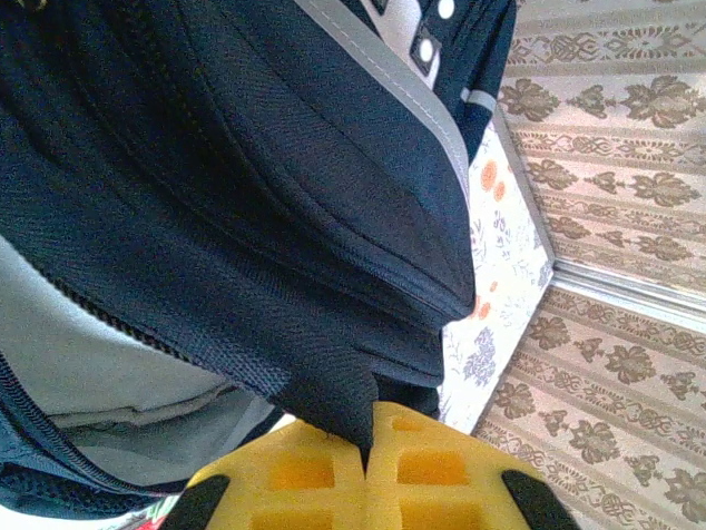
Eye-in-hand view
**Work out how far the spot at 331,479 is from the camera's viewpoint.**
~6.9 centimetres.

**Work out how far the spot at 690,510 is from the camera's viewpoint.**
~58.8 centimetres.

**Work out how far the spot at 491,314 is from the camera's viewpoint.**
~64.9 centimetres.

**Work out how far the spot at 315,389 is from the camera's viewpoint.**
~7.1 centimetres.

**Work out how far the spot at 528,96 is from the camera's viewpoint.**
~49.7 centimetres.

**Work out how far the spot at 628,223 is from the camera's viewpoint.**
~60.4 centimetres.

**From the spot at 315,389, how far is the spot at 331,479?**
~1.4 centimetres.

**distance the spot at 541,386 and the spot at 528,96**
~50.7 centimetres.

